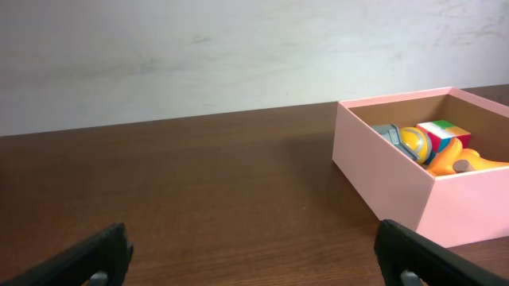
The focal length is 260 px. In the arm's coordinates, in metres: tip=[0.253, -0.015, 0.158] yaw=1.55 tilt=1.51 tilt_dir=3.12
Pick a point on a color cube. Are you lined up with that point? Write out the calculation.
Color cube: pixel (441, 129)
Where the gripper would land if lowered straight down: below the picture
Offset right in the picture: about 0.273 m
Offset up in the picture: about 0.278 m
Picture right, in the arm's axes = (cos(yaw), sin(yaw)) = (cos(1.55), sin(1.55)) = (0.021, 1.000)
Picture up, in the arm's axes = (-sin(yaw), cos(yaw)) = (-1.000, 0.021)
Move = offset right * picture right + offset up * picture up = 0.273 * (0.021, 1.000) + 0.278 * (-1.000, 0.021) = (-0.272, 0.279) m
Target = tip + move = (0.253, -0.015) + (-0.272, 0.279) = (-0.019, 0.264) m
Length of the move = sqrt((-0.272)^2 + 0.279^2) = 0.390 m
Lined up (within 0.02 m)? 0.390 >= 0.02, so no
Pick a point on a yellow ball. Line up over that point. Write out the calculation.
Yellow ball: pixel (416, 140)
Where the gripper would land if lowered straight down: below the picture
Offset right in the picture: about 0.221 m
Offset up in the picture: about 0.251 m
Picture right, in the arm's axes = (cos(yaw), sin(yaw)) = (cos(1.55), sin(1.55)) = (0.021, 1.000)
Picture up, in the arm's axes = (-sin(yaw), cos(yaw)) = (-1.000, 0.021)
Move = offset right * picture right + offset up * picture up = 0.221 * (0.021, 1.000) + 0.251 * (-1.000, 0.021) = (-0.246, 0.226) m
Target = tip + move = (0.253, -0.015) + (-0.246, 0.226) = (0.007, 0.211) m
Length of the move = sqrt((-0.246)^2 + 0.226^2) = 0.334 m
Lined up before moving (within 0.02 m)? 0.334 >= 0.02, so no
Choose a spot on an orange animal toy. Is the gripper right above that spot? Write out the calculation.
Orange animal toy: pixel (448, 164)
Where the gripper would land if lowered straight down: below the picture
Offset right in the picture: about 0.211 m
Offset up in the picture: about 0.171 m
Picture right, in the arm's axes = (cos(yaw), sin(yaw)) = (cos(1.55), sin(1.55)) = (0.021, 1.000)
Picture up, in the arm's axes = (-sin(yaw), cos(yaw)) = (-1.000, 0.021)
Move = offset right * picture right + offset up * picture up = 0.211 * (0.021, 1.000) + 0.171 * (-1.000, 0.021) = (-0.167, 0.215) m
Target = tip + move = (0.253, -0.015) + (-0.167, 0.215) = (0.086, 0.200) m
Length of the move = sqrt((-0.167)^2 + 0.215^2) = 0.272 m
Lined up (within 0.02 m)? 0.272 >= 0.02, so no
